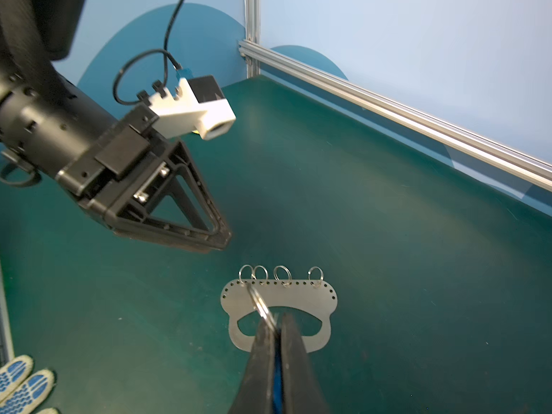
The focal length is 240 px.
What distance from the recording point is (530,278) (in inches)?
14.09

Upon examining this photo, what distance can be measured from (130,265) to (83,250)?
0.079m

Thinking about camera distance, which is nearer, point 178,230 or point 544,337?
point 178,230

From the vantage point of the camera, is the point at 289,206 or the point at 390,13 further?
the point at 390,13

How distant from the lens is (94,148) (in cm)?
13.5

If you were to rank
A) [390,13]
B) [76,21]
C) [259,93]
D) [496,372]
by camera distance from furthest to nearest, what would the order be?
[259,93]
[390,13]
[496,372]
[76,21]

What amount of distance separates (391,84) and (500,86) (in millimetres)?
190

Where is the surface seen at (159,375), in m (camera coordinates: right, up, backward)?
(-0.122, -0.165, -0.267)

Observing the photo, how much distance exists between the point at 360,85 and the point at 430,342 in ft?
1.694

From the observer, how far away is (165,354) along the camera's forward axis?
279mm

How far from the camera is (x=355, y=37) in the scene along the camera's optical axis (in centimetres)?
53.4

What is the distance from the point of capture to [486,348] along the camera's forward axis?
0.981 ft

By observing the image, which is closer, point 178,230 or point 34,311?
point 178,230

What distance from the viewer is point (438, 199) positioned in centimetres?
44.9

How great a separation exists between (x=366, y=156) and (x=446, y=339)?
33.8cm

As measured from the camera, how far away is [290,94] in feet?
2.319

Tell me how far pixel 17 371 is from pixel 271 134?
0.512 metres

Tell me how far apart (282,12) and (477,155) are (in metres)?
0.584

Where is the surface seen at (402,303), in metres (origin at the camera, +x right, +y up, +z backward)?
(0.165, -0.117, -0.326)

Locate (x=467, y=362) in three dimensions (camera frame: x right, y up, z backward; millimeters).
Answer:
(216, -164, -289)

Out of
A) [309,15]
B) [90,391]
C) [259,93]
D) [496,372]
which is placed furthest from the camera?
[259,93]

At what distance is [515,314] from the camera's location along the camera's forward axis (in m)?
0.325

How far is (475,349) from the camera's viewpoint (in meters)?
0.297
